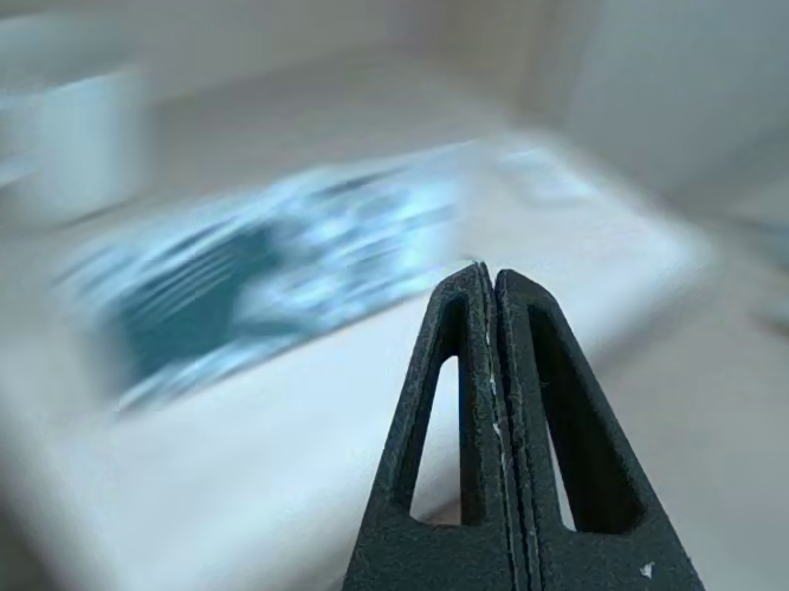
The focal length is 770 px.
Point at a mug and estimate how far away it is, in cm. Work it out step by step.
Position in the image: (25, 131)
Endpoints: (8, 216), (38, 15)
Apparent span = √((38 − 8)² + (216 − 15)²) = 203 px
Actual span ≈ 11.8 cm
Depth = focal length × actual span ÷ apparent span = 770 × 11.8 ÷ 203 = 44.8 cm
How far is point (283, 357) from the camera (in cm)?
43.3
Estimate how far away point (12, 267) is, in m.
0.441
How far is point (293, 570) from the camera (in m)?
0.370
